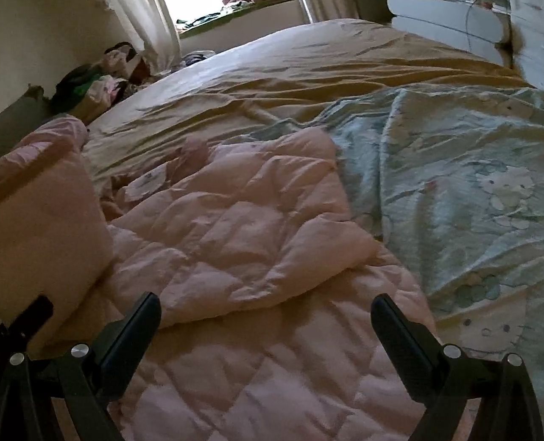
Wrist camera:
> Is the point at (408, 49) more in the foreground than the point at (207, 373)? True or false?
False.
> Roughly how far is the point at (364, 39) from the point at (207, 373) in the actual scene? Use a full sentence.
The Euclidean distance from the point at (364, 39) to the point at (207, 373) measures 90.9 cm.
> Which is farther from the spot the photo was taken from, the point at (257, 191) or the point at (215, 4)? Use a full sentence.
Of the point at (257, 191) and the point at (215, 4), the one farther from the camera is the point at (215, 4).
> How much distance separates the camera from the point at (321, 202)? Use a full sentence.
The camera's distance to the point at (321, 202) comes out to 21.4 cm.
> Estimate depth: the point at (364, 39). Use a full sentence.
From the look of it, the point at (364, 39) is 64.5 cm from the camera.
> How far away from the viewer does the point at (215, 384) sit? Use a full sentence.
The z-distance from the camera to the point at (215, 384) is 15.6 cm.
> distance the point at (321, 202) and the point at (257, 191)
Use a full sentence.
The 3D distance between the point at (321, 202) and the point at (257, 191) comes to 6.6 cm.
